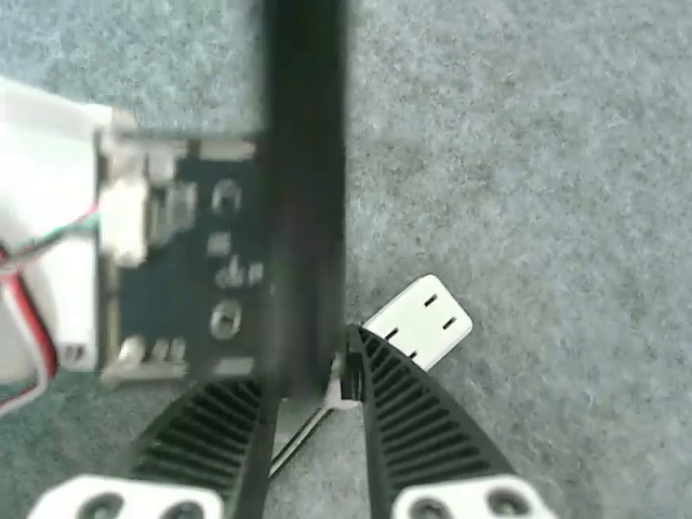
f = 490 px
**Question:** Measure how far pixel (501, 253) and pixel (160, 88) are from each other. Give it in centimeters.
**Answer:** 17.4 cm

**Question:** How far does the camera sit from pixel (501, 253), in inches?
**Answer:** 9.0 in

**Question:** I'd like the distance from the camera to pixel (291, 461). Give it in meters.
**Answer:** 0.204 m

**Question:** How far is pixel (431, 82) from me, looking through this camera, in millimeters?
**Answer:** 238 mm

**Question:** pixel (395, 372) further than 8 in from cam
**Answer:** No

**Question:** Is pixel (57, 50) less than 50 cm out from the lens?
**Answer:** Yes

